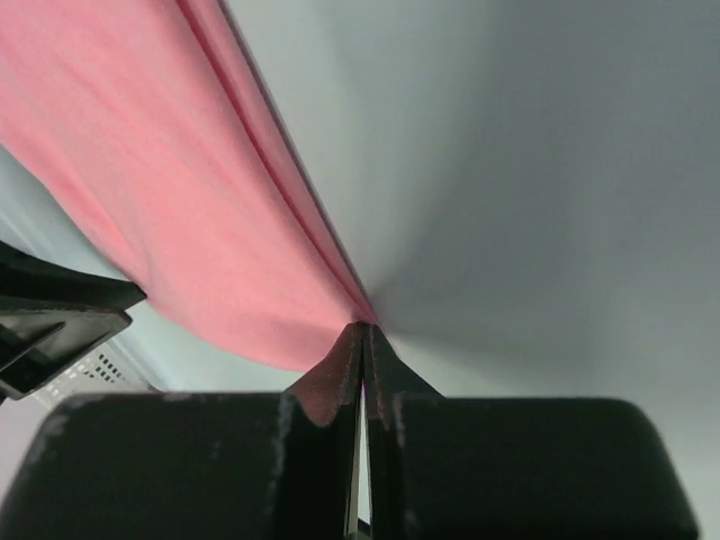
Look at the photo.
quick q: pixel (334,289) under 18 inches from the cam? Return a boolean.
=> true
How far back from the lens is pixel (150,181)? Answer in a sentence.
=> Relative to the camera, pixel (150,181) sits at a depth of 8.7 inches.
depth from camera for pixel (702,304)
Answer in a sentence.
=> From where the picture was taken, pixel (702,304) is about 4.0 inches away.
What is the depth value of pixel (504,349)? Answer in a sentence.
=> The estimated depth of pixel (504,349) from the camera is 6.0 inches.
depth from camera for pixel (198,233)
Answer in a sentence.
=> The depth of pixel (198,233) is 8.8 inches.
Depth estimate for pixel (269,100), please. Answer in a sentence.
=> Seen from the camera, pixel (269,100) lies at a depth of 5.7 inches.
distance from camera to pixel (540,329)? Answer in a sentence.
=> The camera sees pixel (540,329) at a depth of 5.4 inches.
